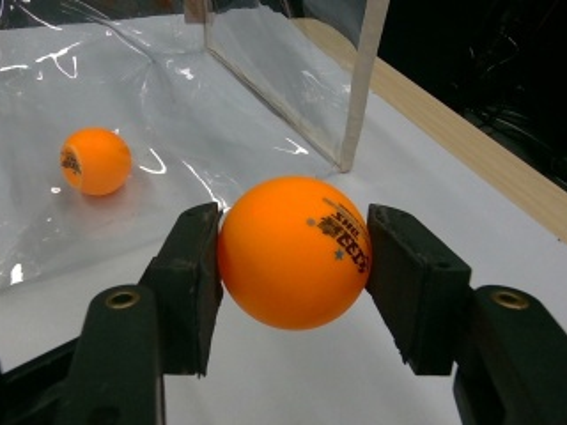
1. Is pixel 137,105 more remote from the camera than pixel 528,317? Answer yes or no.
Yes
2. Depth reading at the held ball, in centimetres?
Roughly 8.3 centimetres
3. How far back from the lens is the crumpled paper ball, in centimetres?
I can't spot any crumpled paper ball.
